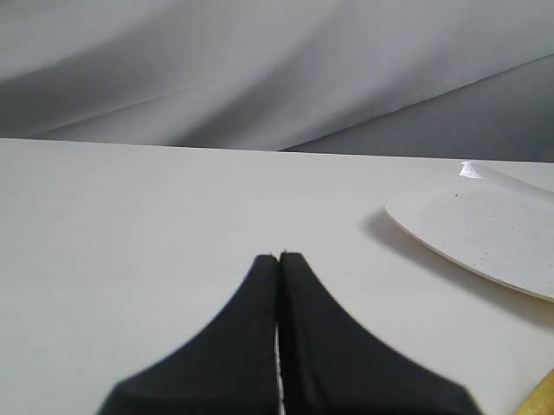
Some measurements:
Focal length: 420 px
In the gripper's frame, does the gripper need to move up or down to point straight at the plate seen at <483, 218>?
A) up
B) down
B
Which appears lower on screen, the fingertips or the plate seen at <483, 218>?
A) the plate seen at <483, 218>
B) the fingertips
B
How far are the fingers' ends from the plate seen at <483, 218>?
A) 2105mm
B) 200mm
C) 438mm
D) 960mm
C
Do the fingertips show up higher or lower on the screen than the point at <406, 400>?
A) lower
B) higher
B
